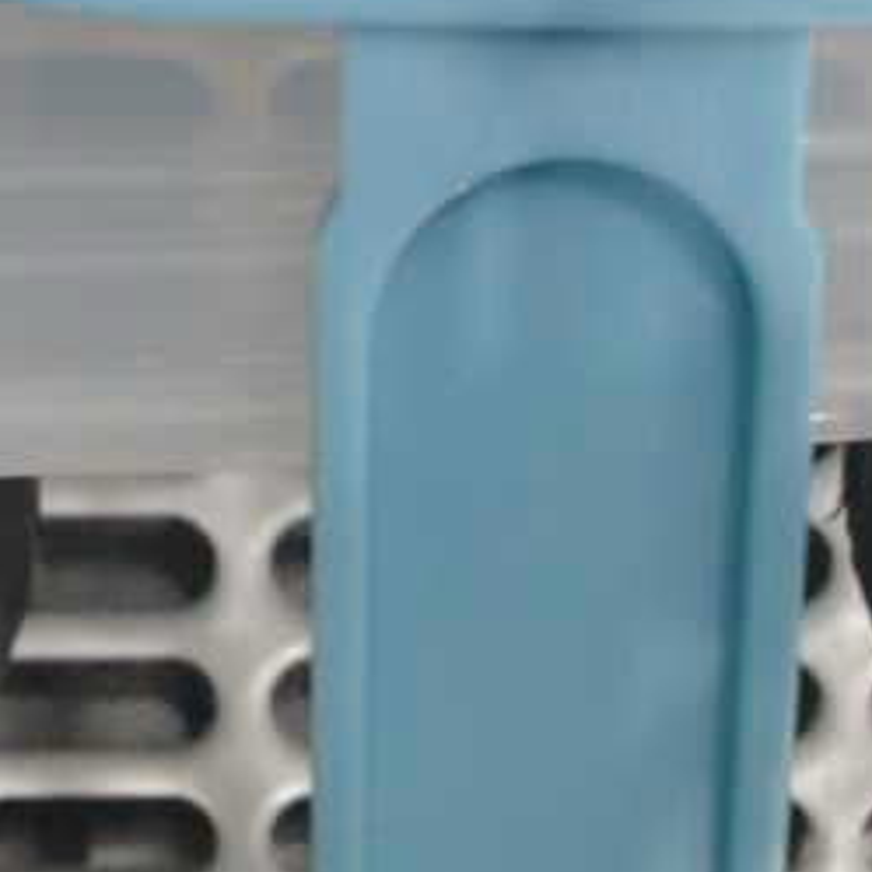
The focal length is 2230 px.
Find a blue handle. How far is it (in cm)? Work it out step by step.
Location: (565, 751)
Edge pixels: (317, 587), (793, 592)
Size in the image = √((793 − 317)² + (592 − 587)²) = 476 px
True size ≈ 2.4 cm
Depth = focal length × true size ÷ size in the image = 2230 × 2.4 ÷ 476 = 11.2 cm
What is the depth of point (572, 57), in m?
0.105
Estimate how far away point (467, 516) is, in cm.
11.3
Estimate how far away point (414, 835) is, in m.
0.117
